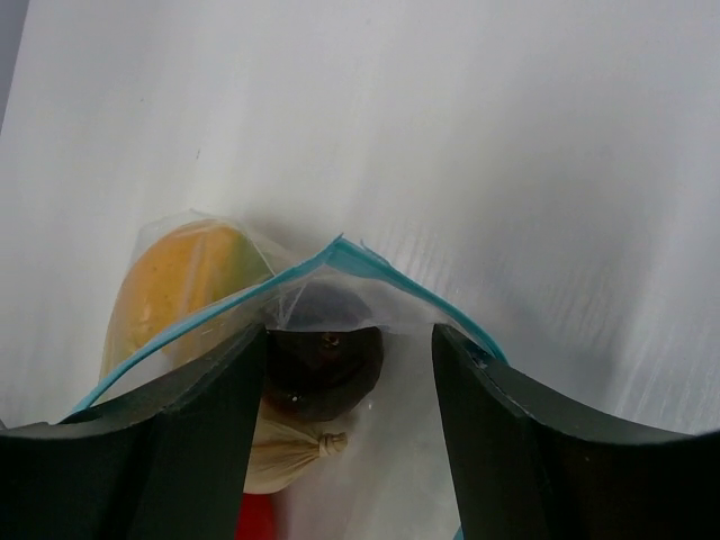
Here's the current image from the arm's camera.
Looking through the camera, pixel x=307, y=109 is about 21.7 cm away.
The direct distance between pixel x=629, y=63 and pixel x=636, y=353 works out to 9.2 cm.
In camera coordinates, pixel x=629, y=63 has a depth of 14.0 cm.
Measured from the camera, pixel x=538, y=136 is 15.4 cm away.
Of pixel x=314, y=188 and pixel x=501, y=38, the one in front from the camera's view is pixel x=501, y=38.
